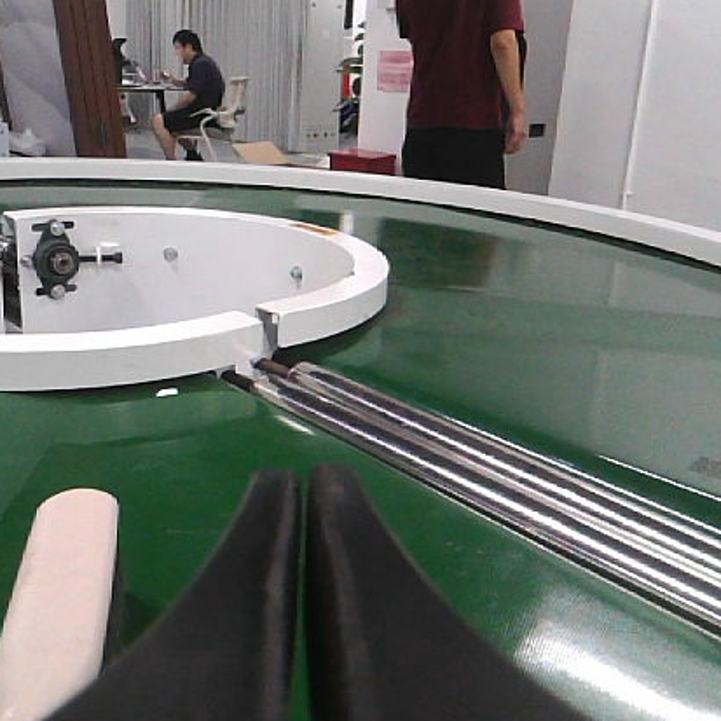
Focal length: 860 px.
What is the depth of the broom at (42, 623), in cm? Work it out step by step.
True size ≈ 3.9 cm
Edge pixels: (6, 615), (105, 637)
Size in pixels = √((105 − 6)² + (637 − 615)²) = 101 px
Distance = focal length × true size / size in pixels = 860 × 3.9 / 101 = 33.2 cm
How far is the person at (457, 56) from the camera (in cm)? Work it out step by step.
True size ≈ 37.5 cm
Edge pixels: (412, 58), (522, 54)
Size in pixels = √((522 − 412)² + (58 − 54)²) = 110 px
Distance = focal length × true size / size in pixels = 860 × 37.5 / 110 = 293.2 cm
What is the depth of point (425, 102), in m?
3.001
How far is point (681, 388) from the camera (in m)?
0.731
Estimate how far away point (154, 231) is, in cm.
119.4
